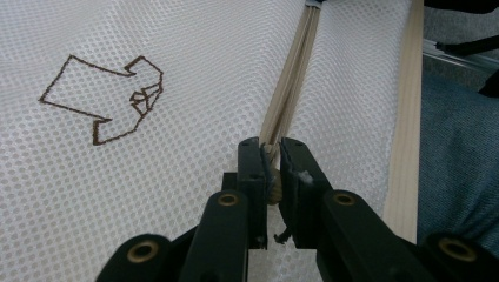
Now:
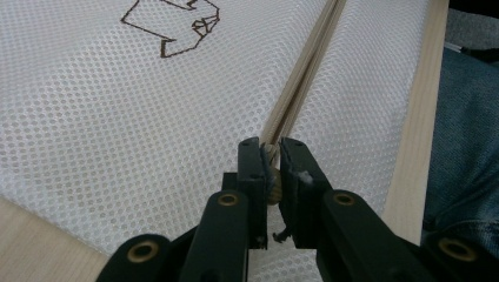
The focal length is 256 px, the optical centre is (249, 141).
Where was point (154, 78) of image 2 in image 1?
[81, 167]
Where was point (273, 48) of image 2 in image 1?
[227, 112]
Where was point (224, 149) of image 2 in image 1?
hidden
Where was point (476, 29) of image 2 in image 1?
[448, 24]
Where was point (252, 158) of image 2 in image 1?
on the gripper
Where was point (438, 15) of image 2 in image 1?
[413, 49]
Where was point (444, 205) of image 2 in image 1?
hidden
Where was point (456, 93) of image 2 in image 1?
[437, 128]
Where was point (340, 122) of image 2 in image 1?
hidden
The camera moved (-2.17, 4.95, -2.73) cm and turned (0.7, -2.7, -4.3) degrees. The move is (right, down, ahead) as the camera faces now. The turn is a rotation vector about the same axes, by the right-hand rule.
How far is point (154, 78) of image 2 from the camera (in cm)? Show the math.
In image 1: (81, 167)
Lens distortion: small
Corrected for the turn = (81, 167) rotated by (-0.7, 2.7, 4.3) degrees = (96, 157)
Disparity in y = 157 - 78 = 79 px
Pixels from centre = 157 - 141 = 16 px
Depth = (focal length * move down - pixels from centre * move ahead) / disparity = (256 * 4.95 - 16 * (-2.73)) / 79 = (1267.2 - (-43.68)) / 79 = 1310.88 / 79 = 16.6 cm
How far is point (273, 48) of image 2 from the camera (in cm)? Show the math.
In image 1: (227, 112)
Lens distortion: small
Corrected for the turn = (227, 112) rotated by (-0.7, 2.7, 4.3) degrees = (241, 114)
Disparity in y = 114 - 48 = 66 px
Pixels from centre = 114 - 141 = -27 px
Depth = (focal length * move down - pixels from centre * move ahead) / disparity = (256 * 4.95 - (-27) * (-2.73)) / 66 = (1267.2 - 73.71) / 66 = 1193.49 / 66 = 18.1 cm
